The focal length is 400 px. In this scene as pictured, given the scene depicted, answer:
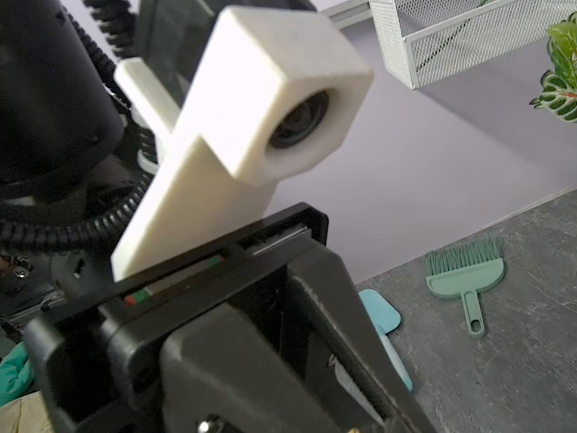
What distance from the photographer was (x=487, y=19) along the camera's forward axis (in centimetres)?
43.3

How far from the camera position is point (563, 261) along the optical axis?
1.645ft

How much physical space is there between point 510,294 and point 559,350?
10.8 cm

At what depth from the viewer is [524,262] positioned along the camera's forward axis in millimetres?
534

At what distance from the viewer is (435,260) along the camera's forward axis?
62.8cm

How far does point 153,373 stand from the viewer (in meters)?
0.12

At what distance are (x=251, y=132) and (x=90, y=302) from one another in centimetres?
7.3

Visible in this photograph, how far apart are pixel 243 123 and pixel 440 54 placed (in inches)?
17.46

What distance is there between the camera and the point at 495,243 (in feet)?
1.92

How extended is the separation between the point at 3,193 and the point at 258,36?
0.11 meters

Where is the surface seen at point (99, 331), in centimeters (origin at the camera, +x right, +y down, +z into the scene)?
(-4.9, 2.9, 12.2)

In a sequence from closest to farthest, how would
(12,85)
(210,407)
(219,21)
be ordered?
(219,21), (210,407), (12,85)

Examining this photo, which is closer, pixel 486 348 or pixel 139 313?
pixel 139 313

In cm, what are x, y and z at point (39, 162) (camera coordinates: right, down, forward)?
(-7.5, -1.6, 14.6)

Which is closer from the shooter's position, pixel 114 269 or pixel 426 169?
pixel 114 269

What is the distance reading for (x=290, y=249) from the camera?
0.482 ft

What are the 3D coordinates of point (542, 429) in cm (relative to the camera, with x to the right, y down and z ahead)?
(24.9, 19.6, 34.9)

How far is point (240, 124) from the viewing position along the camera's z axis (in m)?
0.09

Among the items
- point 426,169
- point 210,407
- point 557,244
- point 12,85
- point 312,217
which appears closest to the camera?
point 210,407

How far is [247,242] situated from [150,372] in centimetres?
4.9

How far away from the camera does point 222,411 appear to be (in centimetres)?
11.2

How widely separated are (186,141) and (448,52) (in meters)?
0.44

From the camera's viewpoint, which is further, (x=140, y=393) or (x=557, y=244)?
(x=557, y=244)
